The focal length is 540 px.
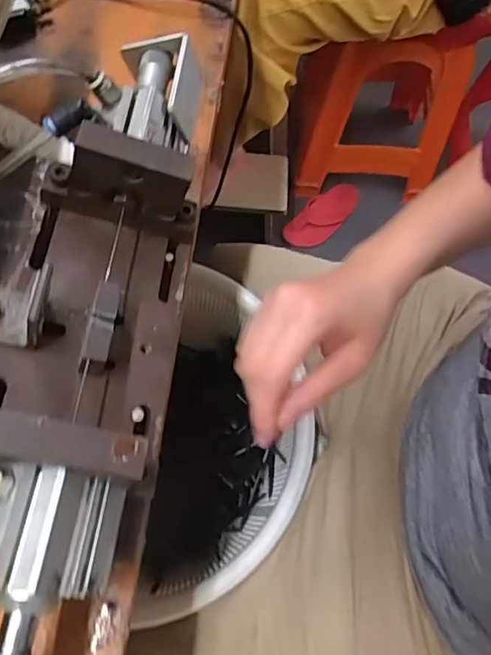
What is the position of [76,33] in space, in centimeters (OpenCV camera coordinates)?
(-16.5, -28.8, 51.5)

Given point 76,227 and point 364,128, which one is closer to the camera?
point 76,227

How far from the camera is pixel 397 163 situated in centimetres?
124.3

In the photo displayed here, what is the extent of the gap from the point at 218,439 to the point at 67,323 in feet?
0.956

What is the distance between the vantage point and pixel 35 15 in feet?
1.625

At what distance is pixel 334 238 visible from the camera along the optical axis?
4.225 ft

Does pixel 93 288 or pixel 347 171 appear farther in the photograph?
pixel 347 171

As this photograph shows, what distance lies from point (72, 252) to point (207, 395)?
0.292 metres

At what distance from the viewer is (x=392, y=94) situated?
4.787 feet

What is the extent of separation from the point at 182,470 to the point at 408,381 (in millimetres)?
248

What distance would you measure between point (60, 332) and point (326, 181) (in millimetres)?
1068

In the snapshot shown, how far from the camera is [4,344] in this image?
0.313 m

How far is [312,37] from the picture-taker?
0.844 meters

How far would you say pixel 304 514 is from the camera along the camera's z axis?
48.5 cm

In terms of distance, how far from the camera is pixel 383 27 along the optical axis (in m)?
0.821

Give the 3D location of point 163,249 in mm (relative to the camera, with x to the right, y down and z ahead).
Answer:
(-59, -56, 383)

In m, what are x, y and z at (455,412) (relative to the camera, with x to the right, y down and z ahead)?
(0.149, 0.060, 0.388)

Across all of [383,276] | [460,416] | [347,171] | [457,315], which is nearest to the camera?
[383,276]

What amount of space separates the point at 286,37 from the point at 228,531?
0.689 metres

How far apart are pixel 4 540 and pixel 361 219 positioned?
3.844 feet

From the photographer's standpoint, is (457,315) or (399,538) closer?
(399,538)

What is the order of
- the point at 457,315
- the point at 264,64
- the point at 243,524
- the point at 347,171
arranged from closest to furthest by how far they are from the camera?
1. the point at 457,315
2. the point at 243,524
3. the point at 264,64
4. the point at 347,171

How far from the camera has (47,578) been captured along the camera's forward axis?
235 mm
